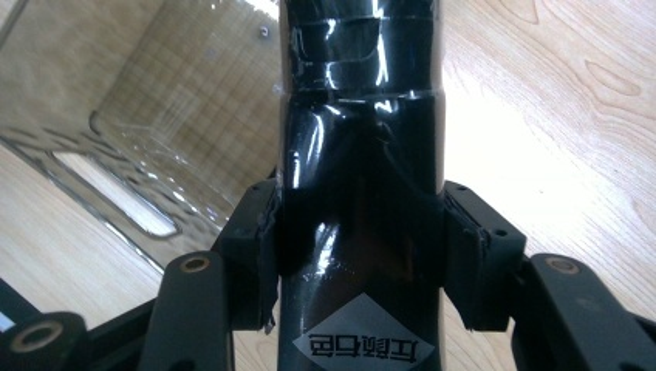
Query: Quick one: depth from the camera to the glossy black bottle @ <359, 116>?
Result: 2.9 inches
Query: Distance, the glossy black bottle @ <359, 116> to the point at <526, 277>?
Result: 1.9 inches
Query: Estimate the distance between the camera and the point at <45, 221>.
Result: 10.2 inches
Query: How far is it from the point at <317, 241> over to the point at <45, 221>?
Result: 11.1 inches
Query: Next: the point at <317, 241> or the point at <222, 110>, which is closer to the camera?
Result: the point at <317, 241>
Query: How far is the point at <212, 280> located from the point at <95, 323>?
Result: 10.6 inches
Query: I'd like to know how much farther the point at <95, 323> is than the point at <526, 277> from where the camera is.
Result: 7.6 inches
